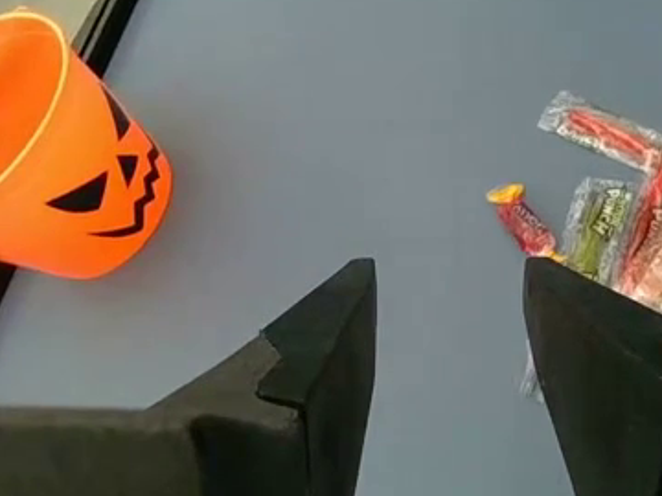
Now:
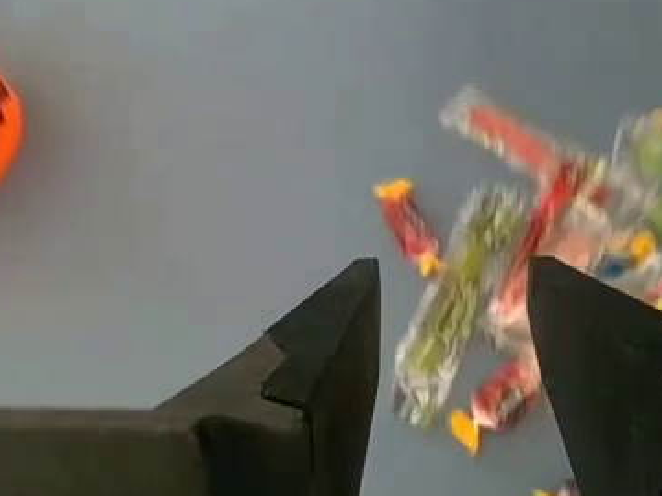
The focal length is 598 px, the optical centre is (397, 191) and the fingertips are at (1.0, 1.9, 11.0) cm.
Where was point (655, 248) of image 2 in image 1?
out of view
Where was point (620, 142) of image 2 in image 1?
out of view
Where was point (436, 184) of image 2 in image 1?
[545, 184]
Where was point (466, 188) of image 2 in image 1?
[574, 184]
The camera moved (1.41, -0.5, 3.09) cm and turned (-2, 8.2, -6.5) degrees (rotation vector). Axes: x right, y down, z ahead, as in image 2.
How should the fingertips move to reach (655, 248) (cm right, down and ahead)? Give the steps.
In image 1: out of view, so can't triangulate
Estimated depth ≈ 26.8 cm
Right of the camera = (x − centre x) × depth ÷ focal length = (655 − 397) × 26.8 ÷ 598 = 11.6 cm
Down from the camera = (y − centre y) × depth ÷ focal length = (248 − 191) × 26.8 ÷ 598 = 2.6 cm
Offset = (right, down, depth) − fingertips = (11.6, 2.6, 26.8) − (1.0, 1.9, 11.0) = (10.6, 0.7, 15.8) cm
Between the fingers? no
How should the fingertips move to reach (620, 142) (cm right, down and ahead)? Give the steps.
In image 1: out of view, so can't triangulate
Estimated depth ≈ 30.1 cm
Right of the camera = (x − centre x) × depth ÷ focal length = (620 − 397) × 30.1 ÷ 598 = 11.2 cm
Down from the camera = (y − centre y) × depth ÷ focal length = (142 − 191) × 30.1 ÷ 598 = -2.5 cm
Offset = (right, down, depth) − fingertips = (11.2, -2.5, 30.1) − (1.0, 1.9, 11.0) = (10.2, -4.4, 19.1) cm
Between the fingers? no
